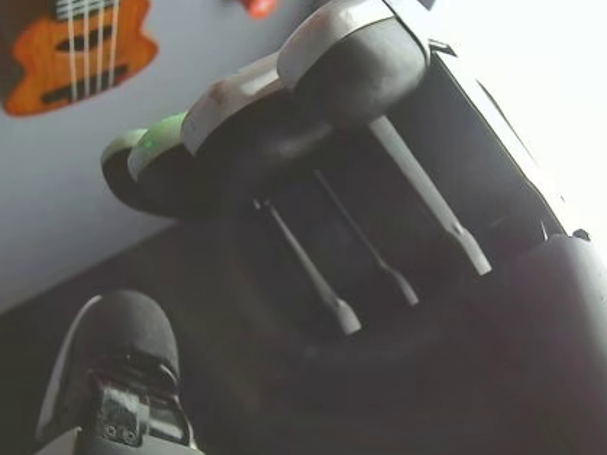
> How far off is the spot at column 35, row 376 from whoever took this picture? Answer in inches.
Roughly 25.5 inches.
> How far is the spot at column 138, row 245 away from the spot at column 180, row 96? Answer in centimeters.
Roughly 32.5 centimeters.
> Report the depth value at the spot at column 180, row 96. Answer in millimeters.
Roughly 494 millimeters.
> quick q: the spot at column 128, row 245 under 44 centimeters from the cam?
No.
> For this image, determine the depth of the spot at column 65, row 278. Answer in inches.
Roughly 27.1 inches.
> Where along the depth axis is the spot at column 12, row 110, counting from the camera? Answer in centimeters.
Roughly 32.3 centimeters.
